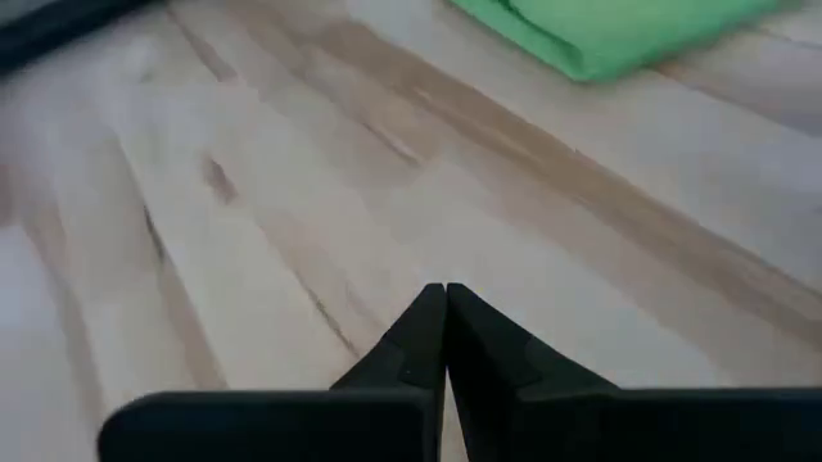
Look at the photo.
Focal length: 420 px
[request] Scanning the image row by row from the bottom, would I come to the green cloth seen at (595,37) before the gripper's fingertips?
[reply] no
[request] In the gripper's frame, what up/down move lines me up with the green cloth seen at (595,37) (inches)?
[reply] 2.9 up
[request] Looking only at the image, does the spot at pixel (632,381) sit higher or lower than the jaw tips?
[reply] lower
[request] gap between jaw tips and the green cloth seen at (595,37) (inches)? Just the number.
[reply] 7.0
